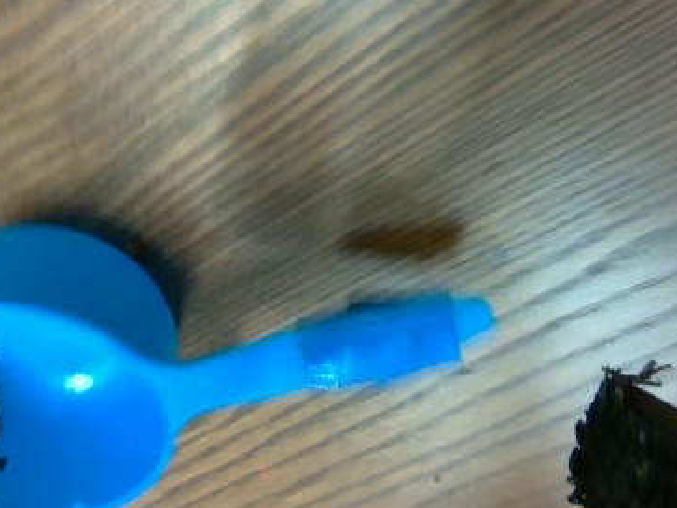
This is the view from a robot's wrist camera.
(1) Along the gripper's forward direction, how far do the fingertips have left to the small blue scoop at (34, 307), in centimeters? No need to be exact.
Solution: Around 5 centimeters to go.
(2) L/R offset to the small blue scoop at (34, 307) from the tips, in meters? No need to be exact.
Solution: From here, 0.06 meters left.
